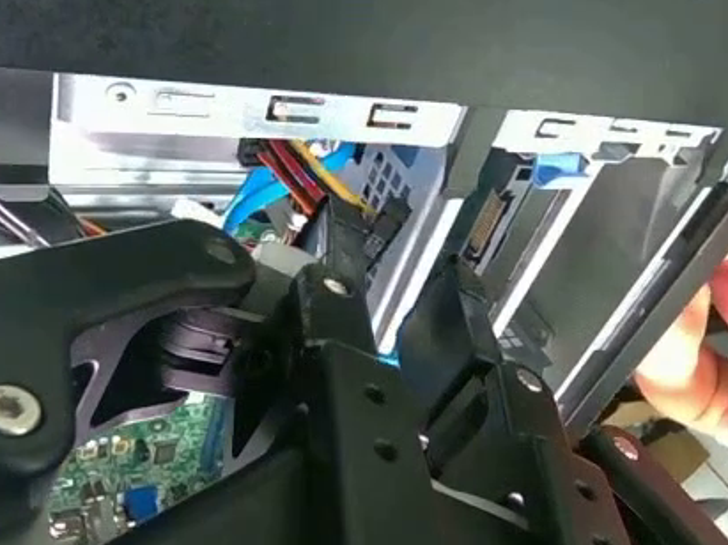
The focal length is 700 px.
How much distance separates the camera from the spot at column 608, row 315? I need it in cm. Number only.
25.5
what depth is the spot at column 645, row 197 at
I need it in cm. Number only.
25.7
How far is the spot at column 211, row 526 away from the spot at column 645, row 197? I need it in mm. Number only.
226
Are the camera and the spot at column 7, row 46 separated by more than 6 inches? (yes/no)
No
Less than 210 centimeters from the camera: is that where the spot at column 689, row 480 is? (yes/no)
No
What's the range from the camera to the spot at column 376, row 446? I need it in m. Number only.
0.085
